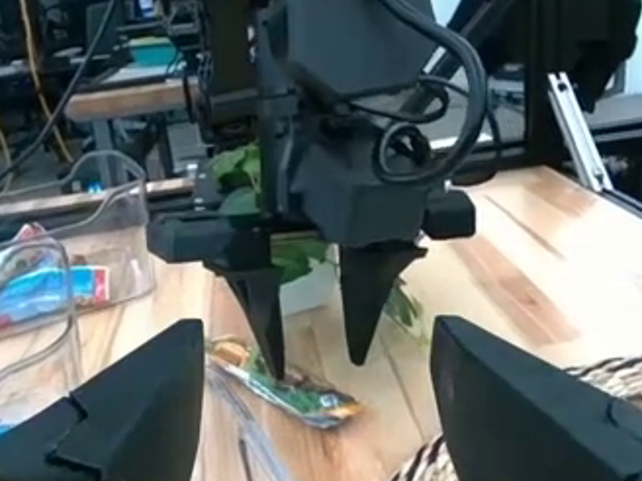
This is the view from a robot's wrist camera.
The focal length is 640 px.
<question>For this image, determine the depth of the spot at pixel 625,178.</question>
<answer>766 mm</answer>
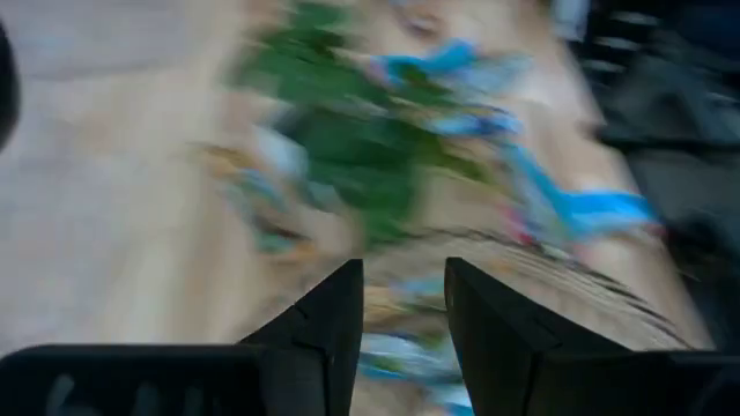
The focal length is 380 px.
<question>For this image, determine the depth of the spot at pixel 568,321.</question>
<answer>67 mm</answer>
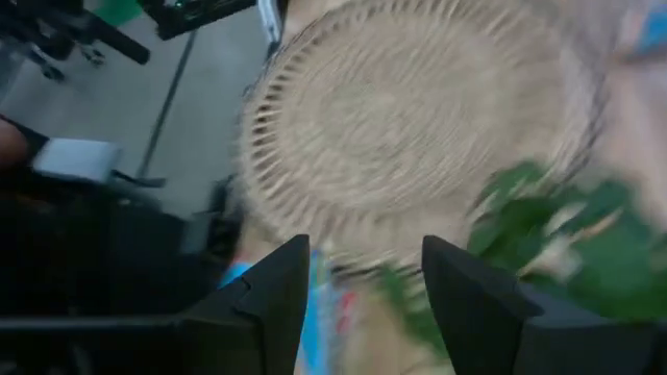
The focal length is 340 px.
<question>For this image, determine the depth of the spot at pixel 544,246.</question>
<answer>259 mm</answer>
